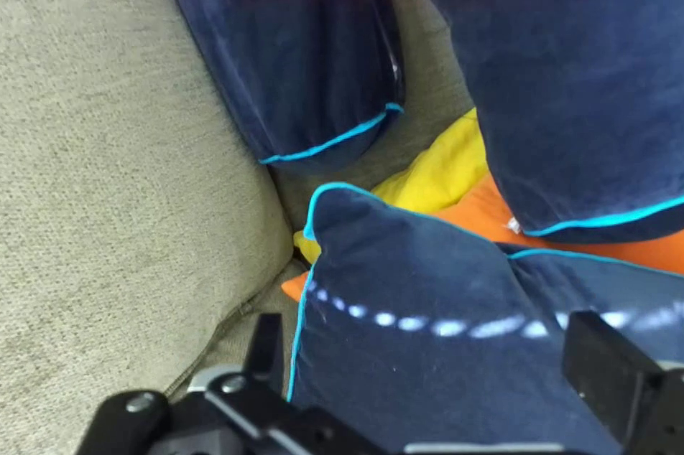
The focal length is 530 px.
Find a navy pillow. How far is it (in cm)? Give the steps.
Position in the image: (299, 56)
Opposite edges: (217, 86), (404, 86)
Apparent size = 404 - 217 = 187 px
Actual size ≈ 16.8 cm
Distance = focal length * actual size / apparent size = 530 * 16.8 / 187 = 47.6 cm
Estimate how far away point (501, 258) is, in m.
0.364
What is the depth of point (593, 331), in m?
0.144
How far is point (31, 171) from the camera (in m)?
0.319
